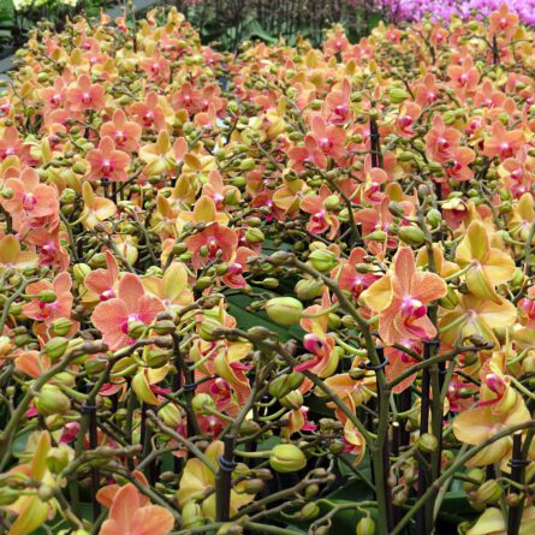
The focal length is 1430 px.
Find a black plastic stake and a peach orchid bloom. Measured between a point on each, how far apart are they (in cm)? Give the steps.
Black plastic stake: at (93, 445), depth ≈ 119.6 cm
Peach orchid bloom: at (404, 299), depth ≈ 113.5 cm
Difference across the image ≈ 28.7 cm
Depth difference = 119.6 − 113.5 = 6.1 cm
Straight-line distance = √(difference across the image² + depth difference²) = √(28.7² + 6.1²) = 29.3 cm
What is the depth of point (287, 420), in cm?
125.9
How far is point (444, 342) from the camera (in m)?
1.20
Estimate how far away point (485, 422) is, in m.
1.17
